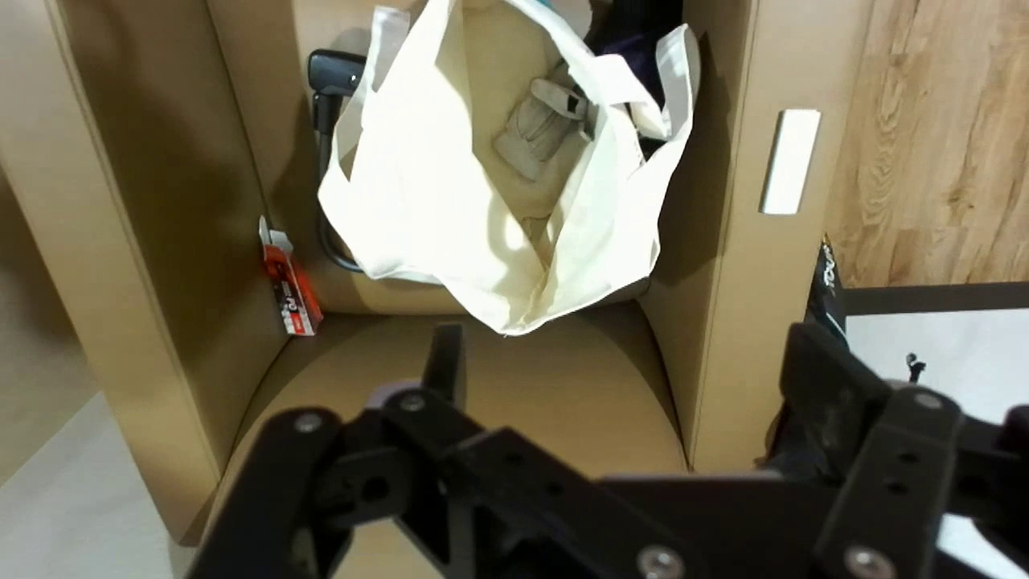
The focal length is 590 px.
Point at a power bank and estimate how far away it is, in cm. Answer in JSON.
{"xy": [790, 163], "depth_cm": 52.1}
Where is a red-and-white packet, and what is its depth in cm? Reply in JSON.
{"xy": [293, 290], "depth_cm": 84.7}
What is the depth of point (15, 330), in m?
1.01
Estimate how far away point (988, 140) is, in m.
1.21
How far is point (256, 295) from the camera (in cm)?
79.3
